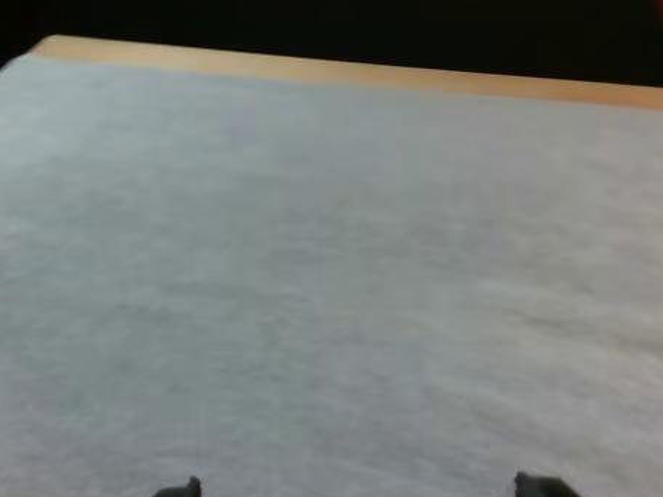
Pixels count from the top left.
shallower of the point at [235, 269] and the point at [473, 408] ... The point at [473, 408]
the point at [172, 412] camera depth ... 55.0 cm
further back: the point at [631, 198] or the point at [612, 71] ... The point at [612, 71]
